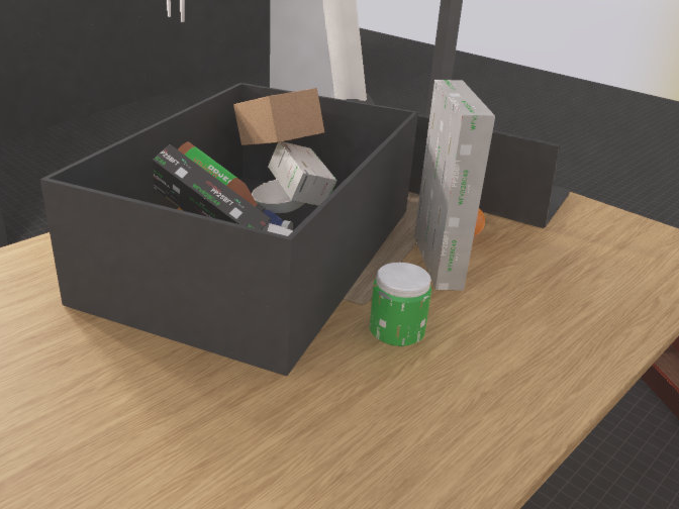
From where the picture was taken, the jar at pixel <400, 304> is about 98 cm away.
From where the picture was taken, the box at pixel <279, 117> is about 122 cm away.
From where the picture was taken, the surface at <417, 277> is about 101 cm away.
From where the picture was taken, the surface at <177, 191> is about 98 cm away.
From where the picture was taken, the surface at <337, 316> is about 109 cm away.
